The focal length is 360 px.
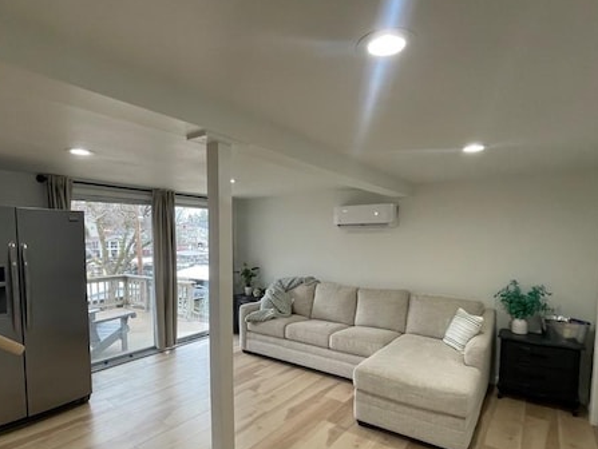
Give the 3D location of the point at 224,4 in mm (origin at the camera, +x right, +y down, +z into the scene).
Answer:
(-212, -605, 1063)

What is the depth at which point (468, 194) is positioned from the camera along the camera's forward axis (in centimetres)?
404

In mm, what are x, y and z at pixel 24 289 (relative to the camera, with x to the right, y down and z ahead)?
(-2247, 542, 2796)

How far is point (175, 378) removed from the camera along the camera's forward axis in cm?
371

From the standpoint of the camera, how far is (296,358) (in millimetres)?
4138

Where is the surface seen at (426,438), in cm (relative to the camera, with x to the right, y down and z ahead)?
(94, 160, 254)

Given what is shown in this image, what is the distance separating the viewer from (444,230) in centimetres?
416

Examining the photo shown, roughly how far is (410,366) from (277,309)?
2161mm

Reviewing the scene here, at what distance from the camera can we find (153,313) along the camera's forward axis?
4604 mm

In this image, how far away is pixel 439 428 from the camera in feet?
8.14

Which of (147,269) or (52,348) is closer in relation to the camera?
(52,348)

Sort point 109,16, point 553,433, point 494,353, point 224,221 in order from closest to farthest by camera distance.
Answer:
1. point 109,16
2. point 224,221
3. point 553,433
4. point 494,353

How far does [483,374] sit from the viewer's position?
3074mm

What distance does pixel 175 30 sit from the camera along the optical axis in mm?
1187

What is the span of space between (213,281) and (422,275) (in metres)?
3.11

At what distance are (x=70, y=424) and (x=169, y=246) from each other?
7.60 ft

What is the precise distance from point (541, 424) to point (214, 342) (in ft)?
9.35

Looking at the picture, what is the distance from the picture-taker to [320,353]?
396 centimetres

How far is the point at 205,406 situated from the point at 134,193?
106 inches

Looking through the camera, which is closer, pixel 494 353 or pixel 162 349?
pixel 494 353

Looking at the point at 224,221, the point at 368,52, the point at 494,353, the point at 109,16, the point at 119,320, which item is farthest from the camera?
the point at 119,320

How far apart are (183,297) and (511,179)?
186 inches

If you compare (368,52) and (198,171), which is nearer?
(368,52)
